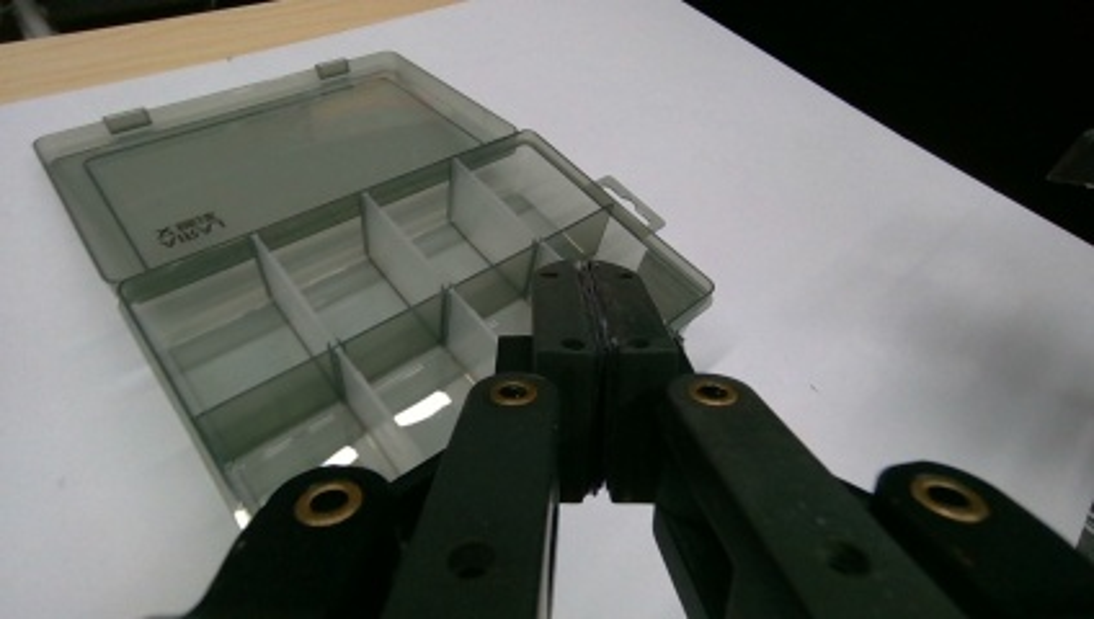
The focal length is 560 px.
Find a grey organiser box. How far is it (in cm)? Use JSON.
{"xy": [321, 215], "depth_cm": 23.6}
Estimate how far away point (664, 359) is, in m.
0.082
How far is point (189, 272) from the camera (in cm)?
21.2
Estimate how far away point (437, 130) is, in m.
0.327
